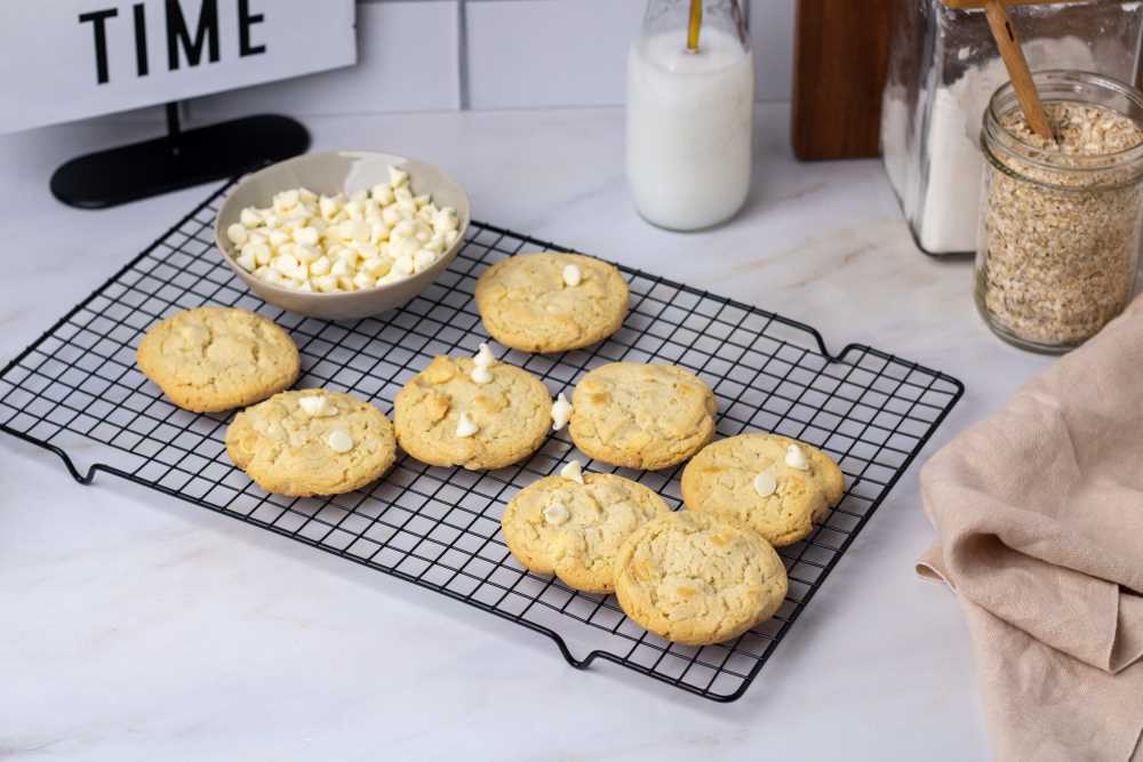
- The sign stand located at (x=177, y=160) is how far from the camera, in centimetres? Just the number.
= 136.5
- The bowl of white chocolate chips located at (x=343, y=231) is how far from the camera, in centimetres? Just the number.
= 126.3
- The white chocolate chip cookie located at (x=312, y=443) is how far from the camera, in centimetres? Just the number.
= 116.1
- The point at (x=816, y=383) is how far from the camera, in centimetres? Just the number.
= 122.7
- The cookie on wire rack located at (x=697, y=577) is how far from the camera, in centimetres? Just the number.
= 108.9
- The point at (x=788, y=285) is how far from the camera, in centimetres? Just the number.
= 129.6
